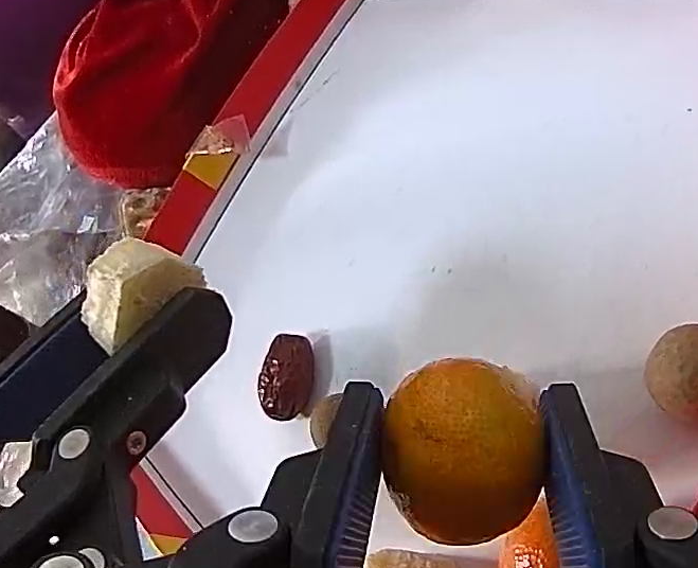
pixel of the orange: (461,451)
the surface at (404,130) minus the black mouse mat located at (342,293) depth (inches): Black mouse mat not found.
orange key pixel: No orange key in view.
